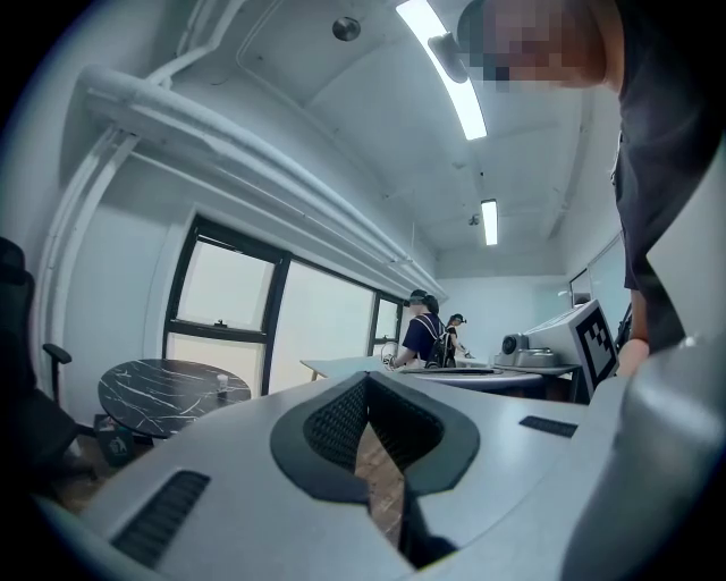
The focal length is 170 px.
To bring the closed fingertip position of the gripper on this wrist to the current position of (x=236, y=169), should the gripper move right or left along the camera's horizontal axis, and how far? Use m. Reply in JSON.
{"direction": "left", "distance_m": 0.809}

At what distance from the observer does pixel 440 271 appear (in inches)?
163.58

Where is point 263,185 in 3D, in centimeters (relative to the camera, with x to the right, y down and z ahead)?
(-67.9, -69.9, 95.5)

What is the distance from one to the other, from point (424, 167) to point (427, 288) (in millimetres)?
2208

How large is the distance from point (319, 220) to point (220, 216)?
793 mm

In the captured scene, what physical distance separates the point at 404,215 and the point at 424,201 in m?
0.468

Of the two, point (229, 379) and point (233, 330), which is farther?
point (233, 330)

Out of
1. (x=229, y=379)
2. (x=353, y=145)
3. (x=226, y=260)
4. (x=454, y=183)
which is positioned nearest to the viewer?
(x=229, y=379)

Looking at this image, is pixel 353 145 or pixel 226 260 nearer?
pixel 226 260

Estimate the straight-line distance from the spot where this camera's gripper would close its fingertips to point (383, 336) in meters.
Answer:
3.115

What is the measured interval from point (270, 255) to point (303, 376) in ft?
4.579

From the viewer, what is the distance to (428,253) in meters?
3.857

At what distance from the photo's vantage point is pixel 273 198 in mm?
1169

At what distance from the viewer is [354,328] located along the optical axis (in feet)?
8.328

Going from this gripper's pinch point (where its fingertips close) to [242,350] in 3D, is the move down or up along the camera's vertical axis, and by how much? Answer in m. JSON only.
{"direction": "down", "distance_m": 0.508}

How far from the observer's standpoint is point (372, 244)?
180.5 centimetres

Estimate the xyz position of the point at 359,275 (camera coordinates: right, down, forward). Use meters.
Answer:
(-0.074, -0.180, 2.167)

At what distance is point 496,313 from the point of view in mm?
3118

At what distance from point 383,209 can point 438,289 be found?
1.918 metres

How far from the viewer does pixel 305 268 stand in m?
1.937

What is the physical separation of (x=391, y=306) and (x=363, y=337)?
3.115 feet

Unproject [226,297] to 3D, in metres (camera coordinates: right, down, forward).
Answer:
(-1.218, 0.075, 1.272)

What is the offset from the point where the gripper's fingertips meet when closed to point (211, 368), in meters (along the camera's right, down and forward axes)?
(-1.010, 0.464, 0.733)

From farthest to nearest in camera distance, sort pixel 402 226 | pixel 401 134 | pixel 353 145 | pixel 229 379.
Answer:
1. pixel 402 226
2. pixel 353 145
3. pixel 401 134
4. pixel 229 379

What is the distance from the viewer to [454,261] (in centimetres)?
399.3

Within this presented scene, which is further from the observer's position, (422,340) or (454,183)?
(454,183)

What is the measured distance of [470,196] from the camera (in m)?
2.300
